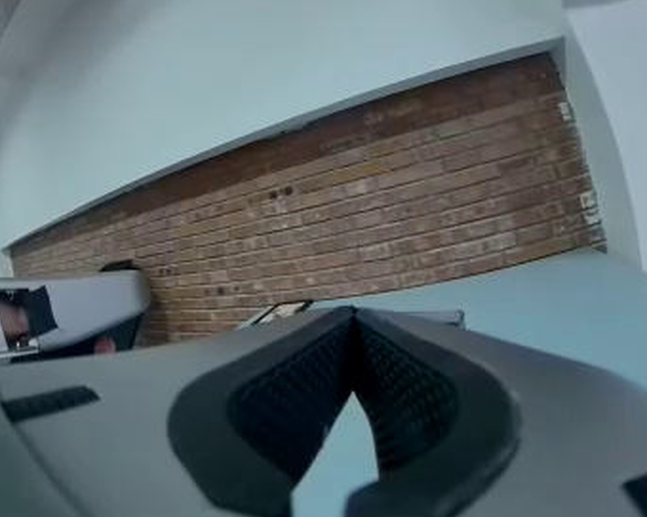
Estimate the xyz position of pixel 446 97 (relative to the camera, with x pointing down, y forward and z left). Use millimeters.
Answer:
(-526, 801, -414)

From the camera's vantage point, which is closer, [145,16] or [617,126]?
[617,126]

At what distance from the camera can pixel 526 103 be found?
27.78 inches

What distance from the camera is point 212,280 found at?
1361 millimetres

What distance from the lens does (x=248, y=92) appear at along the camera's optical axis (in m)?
0.931

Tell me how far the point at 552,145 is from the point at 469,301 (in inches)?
22.93

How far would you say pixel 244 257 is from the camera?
4.124 feet

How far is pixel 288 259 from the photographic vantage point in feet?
3.851

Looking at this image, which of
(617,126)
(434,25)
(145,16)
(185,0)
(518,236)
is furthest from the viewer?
(145,16)

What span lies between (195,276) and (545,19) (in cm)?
175.6

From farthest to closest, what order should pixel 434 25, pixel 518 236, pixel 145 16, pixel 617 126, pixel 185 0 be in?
1. pixel 145 16
2. pixel 185 0
3. pixel 518 236
4. pixel 434 25
5. pixel 617 126

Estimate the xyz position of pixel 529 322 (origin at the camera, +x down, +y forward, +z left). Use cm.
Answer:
(16.3, 55.0, -43.5)

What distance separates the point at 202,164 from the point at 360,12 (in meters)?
0.949

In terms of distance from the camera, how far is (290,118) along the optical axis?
35.33 inches

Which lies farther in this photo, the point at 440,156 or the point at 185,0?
the point at 185,0

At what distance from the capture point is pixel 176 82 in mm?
1059

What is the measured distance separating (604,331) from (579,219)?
1.755 feet

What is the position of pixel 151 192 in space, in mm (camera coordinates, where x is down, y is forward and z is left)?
(-305, 1430, 933)

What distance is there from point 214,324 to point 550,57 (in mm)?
1798

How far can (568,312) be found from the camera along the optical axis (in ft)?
1.678

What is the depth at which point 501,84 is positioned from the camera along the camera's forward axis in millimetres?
718

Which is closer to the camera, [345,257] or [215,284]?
[345,257]

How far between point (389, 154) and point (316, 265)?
1.635ft
